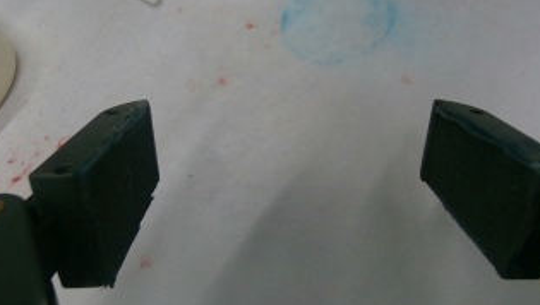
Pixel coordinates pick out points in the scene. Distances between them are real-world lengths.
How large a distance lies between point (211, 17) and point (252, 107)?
56 millimetres

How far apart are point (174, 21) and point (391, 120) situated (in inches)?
4.47

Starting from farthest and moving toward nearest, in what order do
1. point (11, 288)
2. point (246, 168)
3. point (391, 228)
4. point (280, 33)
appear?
point (280, 33), point (246, 168), point (391, 228), point (11, 288)

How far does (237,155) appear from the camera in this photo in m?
0.135

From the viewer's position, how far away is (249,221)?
12.3cm

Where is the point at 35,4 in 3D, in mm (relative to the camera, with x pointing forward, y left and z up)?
(219, 140, 88)

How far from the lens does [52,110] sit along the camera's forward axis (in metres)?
0.174

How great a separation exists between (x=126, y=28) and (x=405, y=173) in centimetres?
15.0

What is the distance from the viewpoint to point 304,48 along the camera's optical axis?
0.147 metres

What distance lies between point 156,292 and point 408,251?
0.080 m

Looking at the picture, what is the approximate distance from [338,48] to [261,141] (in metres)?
0.047

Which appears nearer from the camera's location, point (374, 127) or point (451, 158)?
point (451, 158)

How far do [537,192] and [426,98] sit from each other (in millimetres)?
65

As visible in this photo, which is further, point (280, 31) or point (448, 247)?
point (280, 31)

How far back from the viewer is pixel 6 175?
0.164 m

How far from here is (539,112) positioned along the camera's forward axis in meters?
0.112

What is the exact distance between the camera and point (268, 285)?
0.113m

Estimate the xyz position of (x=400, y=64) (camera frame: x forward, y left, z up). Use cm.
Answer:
(13.2, -4.7, 3.2)

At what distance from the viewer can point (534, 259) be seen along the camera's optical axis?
0.070m

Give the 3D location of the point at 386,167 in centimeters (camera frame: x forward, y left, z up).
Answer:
(11.8, -3.7, -0.5)

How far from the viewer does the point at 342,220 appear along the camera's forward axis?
11.5 cm

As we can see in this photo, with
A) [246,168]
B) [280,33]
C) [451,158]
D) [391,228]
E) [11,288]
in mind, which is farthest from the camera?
[280,33]

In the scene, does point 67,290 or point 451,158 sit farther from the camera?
point 67,290
